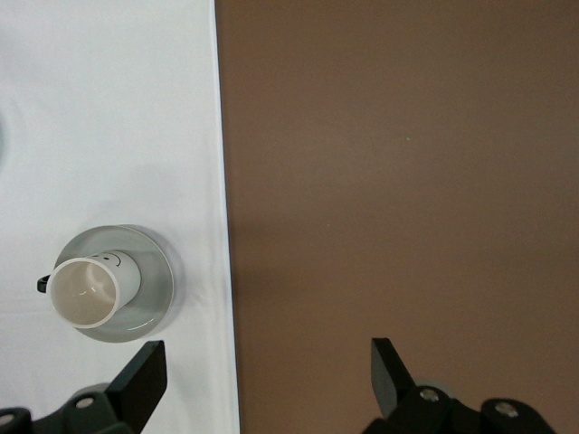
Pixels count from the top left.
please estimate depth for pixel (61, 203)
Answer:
Looking through the camera, pixel (61, 203) is about 536 mm away.
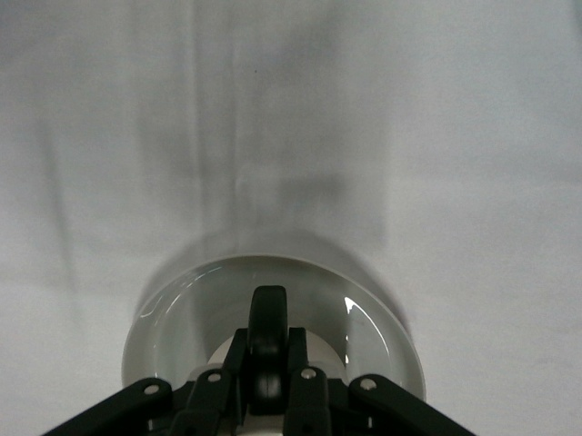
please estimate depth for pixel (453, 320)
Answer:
Looking through the camera, pixel (453, 320) is about 204 mm away.
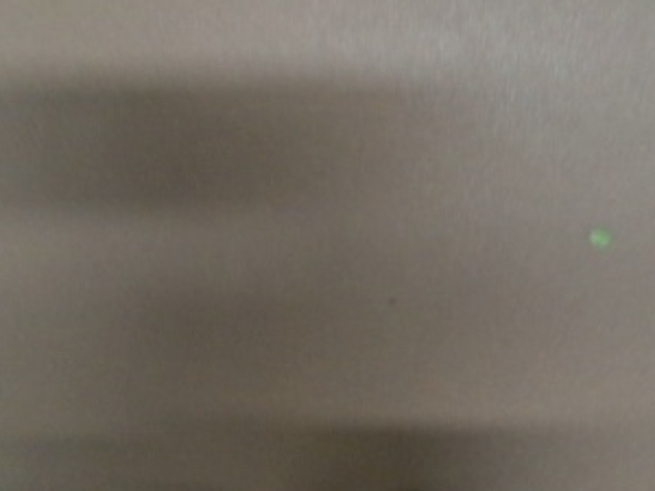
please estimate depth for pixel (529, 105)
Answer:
Looking through the camera, pixel (529, 105) is about 199 mm away.
